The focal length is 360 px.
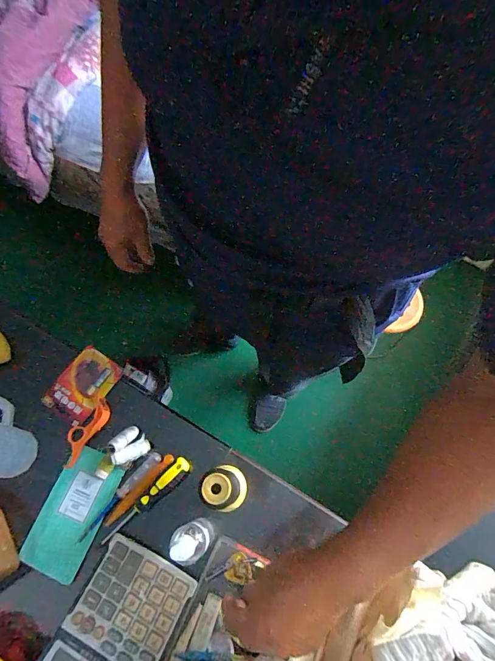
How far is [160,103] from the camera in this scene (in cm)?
49.9

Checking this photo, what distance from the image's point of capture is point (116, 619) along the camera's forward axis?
0.448m

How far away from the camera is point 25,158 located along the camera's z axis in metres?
1.097

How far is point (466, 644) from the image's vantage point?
1.253 feet

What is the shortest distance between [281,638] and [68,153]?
49.52 inches

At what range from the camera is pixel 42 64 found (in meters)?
1.023

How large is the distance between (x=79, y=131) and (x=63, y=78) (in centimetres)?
12.8

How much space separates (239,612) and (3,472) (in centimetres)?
37.2

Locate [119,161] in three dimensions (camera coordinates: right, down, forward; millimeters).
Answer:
(-181, -239, 509)

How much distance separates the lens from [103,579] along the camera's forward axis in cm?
46.6

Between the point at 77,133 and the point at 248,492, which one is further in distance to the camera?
the point at 77,133

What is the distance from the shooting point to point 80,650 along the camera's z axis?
0.432 metres

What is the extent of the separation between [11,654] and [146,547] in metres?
0.191

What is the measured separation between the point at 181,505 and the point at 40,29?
1319 mm

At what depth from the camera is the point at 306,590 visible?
433 mm

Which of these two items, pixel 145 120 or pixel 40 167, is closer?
pixel 145 120

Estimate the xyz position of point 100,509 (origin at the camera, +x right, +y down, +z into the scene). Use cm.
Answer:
(-21.0, 25.6, 51.6)

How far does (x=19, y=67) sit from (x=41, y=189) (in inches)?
12.69

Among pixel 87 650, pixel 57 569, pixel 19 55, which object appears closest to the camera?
pixel 87 650

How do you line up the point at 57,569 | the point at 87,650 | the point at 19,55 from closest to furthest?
the point at 87,650 < the point at 57,569 < the point at 19,55

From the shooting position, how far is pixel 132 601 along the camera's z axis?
457mm

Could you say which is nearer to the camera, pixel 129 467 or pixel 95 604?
pixel 95 604

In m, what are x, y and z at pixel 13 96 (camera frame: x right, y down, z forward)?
(-0.662, -0.662, 1.019)
